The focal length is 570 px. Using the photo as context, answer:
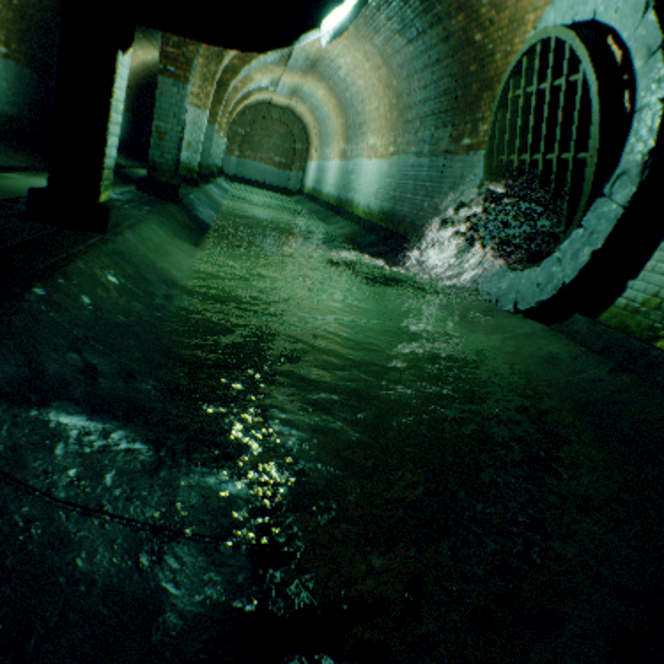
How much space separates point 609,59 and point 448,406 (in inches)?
142

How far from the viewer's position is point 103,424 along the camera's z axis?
2.24 m

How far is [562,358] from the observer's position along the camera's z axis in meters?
5.10

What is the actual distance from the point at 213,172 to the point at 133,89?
334 inches

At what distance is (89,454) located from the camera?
6.58 ft

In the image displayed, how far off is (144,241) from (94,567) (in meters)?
4.29

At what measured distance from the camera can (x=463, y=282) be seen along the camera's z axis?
8077mm

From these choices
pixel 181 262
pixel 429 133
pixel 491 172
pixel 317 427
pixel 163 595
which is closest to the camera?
pixel 163 595

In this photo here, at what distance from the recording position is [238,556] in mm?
1771

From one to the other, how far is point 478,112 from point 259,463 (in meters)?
8.20

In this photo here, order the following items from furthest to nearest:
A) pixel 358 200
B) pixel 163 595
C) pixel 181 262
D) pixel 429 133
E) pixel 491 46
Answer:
pixel 358 200 > pixel 429 133 > pixel 491 46 > pixel 181 262 > pixel 163 595

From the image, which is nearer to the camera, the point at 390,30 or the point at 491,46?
the point at 491,46

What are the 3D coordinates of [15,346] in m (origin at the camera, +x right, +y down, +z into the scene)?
(-1.29, 0.06, 2.29)

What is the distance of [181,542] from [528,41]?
646 cm

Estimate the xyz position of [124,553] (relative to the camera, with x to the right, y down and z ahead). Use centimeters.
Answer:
(-60, 65, 162)

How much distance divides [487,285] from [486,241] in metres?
0.67

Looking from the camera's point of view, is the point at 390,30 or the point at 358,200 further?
the point at 358,200

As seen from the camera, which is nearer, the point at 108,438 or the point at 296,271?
the point at 108,438

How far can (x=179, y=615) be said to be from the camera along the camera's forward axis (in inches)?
58.0

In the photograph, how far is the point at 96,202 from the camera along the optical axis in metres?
4.74

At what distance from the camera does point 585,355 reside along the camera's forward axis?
503 centimetres

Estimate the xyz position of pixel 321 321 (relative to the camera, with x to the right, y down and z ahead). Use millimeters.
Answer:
(-111, -96, 5776)

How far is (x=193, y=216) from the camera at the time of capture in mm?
9310
